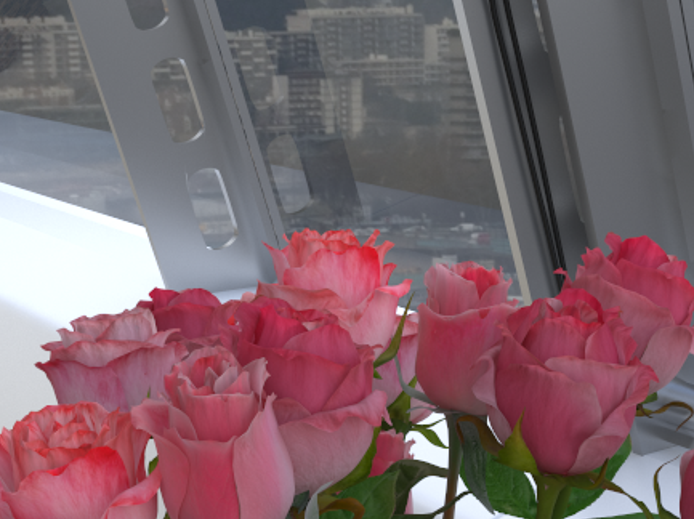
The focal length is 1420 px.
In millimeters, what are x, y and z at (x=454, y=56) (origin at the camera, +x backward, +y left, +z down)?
(-2773, -210, -394)

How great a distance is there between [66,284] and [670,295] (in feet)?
12.2

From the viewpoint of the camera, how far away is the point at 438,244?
10.2 feet

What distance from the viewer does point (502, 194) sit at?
227 centimetres

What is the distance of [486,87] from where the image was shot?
7.24 ft

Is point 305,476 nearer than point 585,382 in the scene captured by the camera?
Yes

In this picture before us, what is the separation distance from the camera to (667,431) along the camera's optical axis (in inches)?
95.8

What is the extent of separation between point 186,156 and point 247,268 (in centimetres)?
35

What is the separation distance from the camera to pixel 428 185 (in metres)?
3.04

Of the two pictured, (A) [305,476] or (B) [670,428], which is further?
(B) [670,428]

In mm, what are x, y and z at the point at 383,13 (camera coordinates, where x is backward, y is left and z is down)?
(-2915, -76, -501)

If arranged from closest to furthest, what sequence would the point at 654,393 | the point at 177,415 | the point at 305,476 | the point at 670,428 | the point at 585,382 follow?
the point at 177,415
the point at 305,476
the point at 585,382
the point at 654,393
the point at 670,428

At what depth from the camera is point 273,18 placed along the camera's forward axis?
330 centimetres

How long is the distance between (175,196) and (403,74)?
3.02 feet

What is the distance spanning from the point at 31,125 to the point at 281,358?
473 cm

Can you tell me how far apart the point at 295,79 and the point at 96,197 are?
1625 millimetres

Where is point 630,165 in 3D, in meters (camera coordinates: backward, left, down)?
(-2.29, -0.46, -0.15)

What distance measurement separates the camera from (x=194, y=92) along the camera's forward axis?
3640 mm

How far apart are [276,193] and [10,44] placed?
5.30 feet

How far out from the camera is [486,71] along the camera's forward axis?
2.20 meters

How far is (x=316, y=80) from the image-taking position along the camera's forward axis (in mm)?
3253

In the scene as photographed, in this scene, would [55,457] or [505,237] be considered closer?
[55,457]

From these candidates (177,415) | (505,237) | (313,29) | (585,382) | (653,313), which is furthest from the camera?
(313,29)
